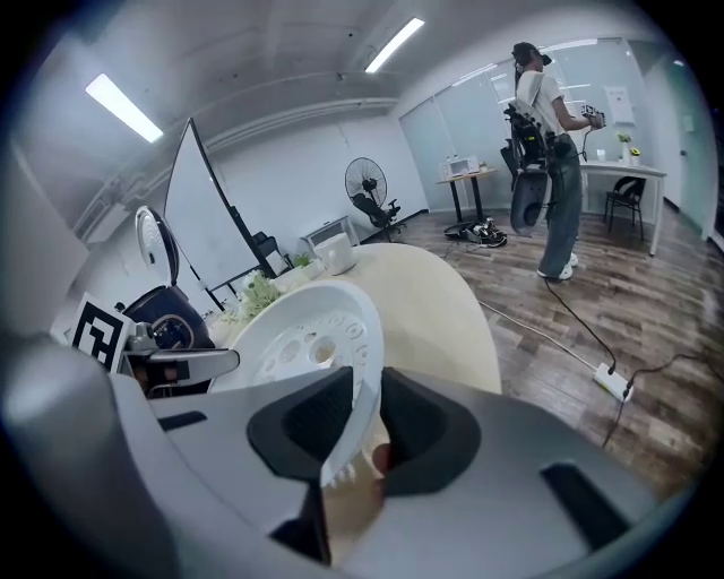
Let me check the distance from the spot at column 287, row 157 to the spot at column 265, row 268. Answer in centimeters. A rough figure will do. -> ~300 cm
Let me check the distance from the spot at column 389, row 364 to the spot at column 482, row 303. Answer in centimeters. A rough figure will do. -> ~120 cm
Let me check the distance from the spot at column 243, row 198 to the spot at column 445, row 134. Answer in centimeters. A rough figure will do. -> ~388 cm
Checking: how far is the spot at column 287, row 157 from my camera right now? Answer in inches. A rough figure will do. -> ~99 in
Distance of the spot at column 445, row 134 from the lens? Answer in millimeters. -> ~2445 mm
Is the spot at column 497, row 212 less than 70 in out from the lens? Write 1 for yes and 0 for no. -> 0
